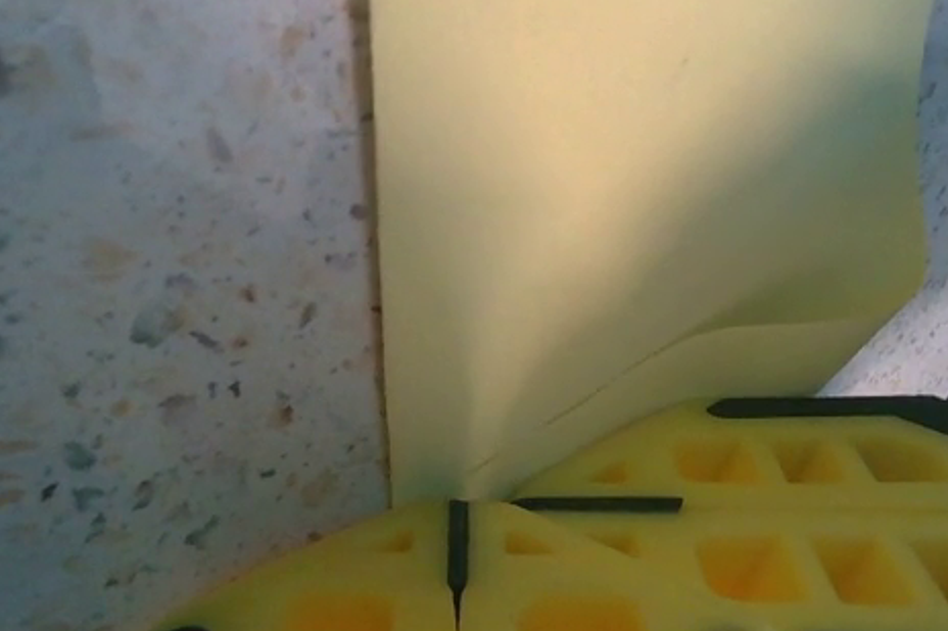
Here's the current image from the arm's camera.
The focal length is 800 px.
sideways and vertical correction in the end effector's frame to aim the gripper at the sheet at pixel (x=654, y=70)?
20 millimeters right, 52 millimeters up
